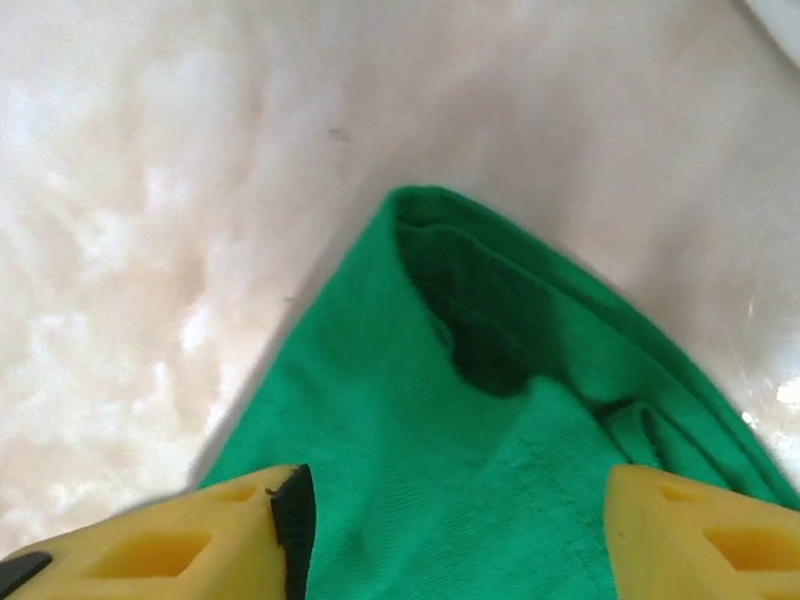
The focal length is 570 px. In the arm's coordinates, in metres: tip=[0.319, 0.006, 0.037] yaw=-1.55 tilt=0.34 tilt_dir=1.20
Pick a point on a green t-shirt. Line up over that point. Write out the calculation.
Green t-shirt: at (462, 387)
Going straight down, the gripper lands at: (494, 416)
Gap right in the picture ≈ -0.007 m
Gap up in the picture ≈ 0.006 m
Picture right, in the arm's axes = (cos(yaw), sin(yaw)) = (cos(-1.55), sin(-1.55)) = (0.021, -1.000)
Picture up, in the arm's axes = (-sin(yaw), cos(yaw)) = (1.000, 0.021)
Move = gap right × picture right + gap up × picture up = -0.007 × (0.021, -1.000) + 0.006 × (1.000, 0.021) = (0.006, 0.007) m
Goal = tip + move = (0.319, 0.006) + (0.006, 0.007) = (0.325, 0.013) m
Distance to move = √(0.006² + 0.007²) = 0.009 m
Already lined up (within 0.02 m)? 0.009 < 0.02, so yes
